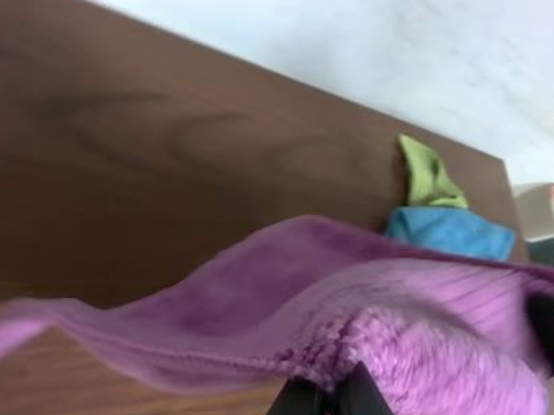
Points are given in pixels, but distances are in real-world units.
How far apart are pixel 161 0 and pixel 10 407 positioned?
0.32m

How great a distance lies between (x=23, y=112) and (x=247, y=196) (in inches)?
7.18

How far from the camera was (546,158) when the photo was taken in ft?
3.05

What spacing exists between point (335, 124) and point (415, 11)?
0.515 feet

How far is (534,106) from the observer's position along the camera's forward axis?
69.1 centimetres

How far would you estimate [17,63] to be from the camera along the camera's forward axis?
31.8cm

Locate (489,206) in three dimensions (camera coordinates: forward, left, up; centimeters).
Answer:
(81.1, -40.8, 0.3)

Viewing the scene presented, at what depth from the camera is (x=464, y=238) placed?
572 millimetres

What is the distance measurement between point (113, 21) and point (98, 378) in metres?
0.28

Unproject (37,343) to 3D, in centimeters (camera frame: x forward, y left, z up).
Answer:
(27.6, 14.2, -8.1)

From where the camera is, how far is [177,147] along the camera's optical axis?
383 mm

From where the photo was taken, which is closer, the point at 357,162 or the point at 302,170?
the point at 302,170

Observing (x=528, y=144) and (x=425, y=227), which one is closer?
(x=425, y=227)

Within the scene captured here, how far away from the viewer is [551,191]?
1144 millimetres

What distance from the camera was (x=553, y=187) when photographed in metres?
1.15

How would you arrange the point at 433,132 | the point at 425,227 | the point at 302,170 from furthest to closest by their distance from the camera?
the point at 433,132 > the point at 425,227 > the point at 302,170

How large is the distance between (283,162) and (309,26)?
5.42 inches

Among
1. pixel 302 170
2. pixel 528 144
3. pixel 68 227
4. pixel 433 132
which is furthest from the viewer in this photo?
pixel 528 144

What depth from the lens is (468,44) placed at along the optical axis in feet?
1.68

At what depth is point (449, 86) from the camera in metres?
0.59

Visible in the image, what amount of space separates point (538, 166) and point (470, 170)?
32.5 centimetres

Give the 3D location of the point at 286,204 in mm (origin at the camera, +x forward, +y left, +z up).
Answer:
(449, -11, 3)

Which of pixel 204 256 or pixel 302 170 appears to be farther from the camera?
pixel 302 170
